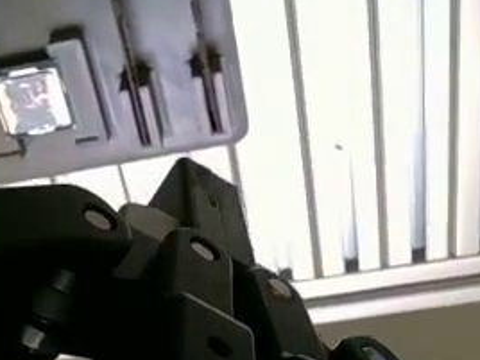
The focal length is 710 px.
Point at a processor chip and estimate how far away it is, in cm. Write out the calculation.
Location: (29, 92)
Edge pixels: (23, 66), (40, 134)
Apparent size = √((40 − 23)² + (134 − 66)²) = 70 px
True size ≈ 3.5 cm
Distance = focal length × true size / apparent size = 710 × 3.5 / 70 = 35.5 cm
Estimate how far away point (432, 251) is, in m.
0.418
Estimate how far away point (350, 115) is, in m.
0.375
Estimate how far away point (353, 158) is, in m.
0.388
